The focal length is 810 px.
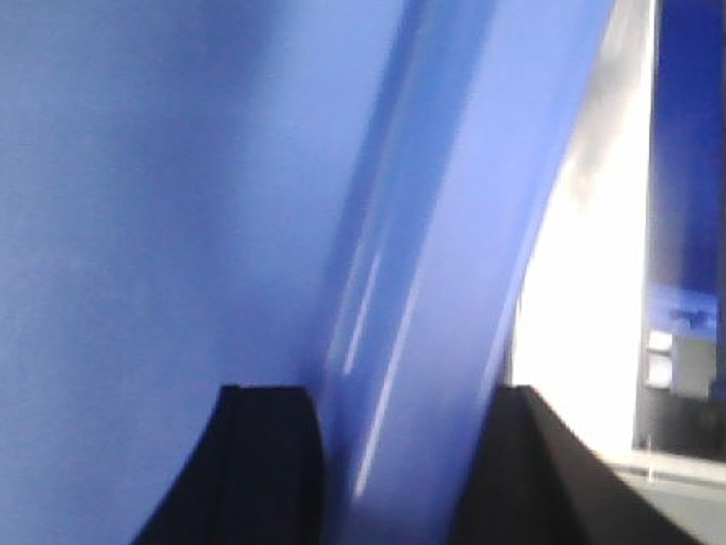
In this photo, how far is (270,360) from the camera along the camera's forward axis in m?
0.159

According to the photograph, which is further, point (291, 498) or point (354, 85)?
point (354, 85)

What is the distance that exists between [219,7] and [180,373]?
0.076 m

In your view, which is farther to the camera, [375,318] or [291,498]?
[375,318]

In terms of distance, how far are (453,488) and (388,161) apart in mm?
76

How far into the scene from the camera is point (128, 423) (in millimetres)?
160

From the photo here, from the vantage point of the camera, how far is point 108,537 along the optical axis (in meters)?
0.159

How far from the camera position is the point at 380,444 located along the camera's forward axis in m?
0.099

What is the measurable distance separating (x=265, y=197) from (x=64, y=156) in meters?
0.040

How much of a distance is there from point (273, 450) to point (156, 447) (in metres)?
0.074

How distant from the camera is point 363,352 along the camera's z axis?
0.130 meters

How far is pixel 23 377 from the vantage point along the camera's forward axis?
0.518 ft

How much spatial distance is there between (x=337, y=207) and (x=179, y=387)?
4.7cm

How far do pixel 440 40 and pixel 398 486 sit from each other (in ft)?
0.254

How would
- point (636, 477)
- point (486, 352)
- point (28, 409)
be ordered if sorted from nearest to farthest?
point (486, 352)
point (28, 409)
point (636, 477)

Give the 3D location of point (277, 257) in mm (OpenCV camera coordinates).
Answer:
(-17, -3, 161)

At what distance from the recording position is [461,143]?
0.106 meters

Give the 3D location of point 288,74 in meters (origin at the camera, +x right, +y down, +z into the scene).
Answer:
(-0.015, -0.041, 0.164)

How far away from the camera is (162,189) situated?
0.162 metres

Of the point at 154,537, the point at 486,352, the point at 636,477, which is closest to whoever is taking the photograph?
the point at 154,537

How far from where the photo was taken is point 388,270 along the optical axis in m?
0.134

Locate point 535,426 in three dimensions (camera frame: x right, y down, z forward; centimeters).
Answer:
(2.0, 1.8, 9.8)

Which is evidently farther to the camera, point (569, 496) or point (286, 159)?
point (286, 159)
